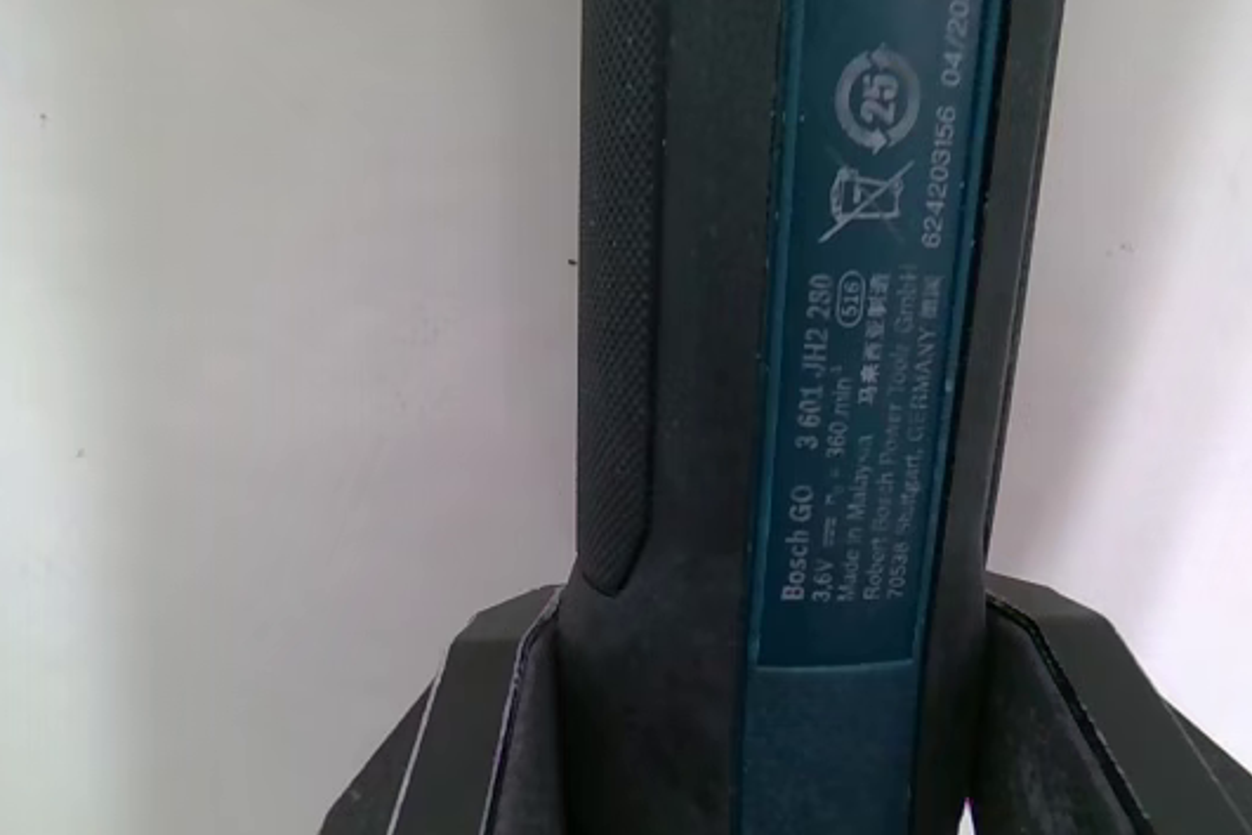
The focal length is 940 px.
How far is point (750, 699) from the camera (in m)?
0.069
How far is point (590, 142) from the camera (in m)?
0.068
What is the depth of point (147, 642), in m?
0.119
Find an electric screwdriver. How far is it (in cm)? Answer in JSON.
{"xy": [809, 161], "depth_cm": 5.9}
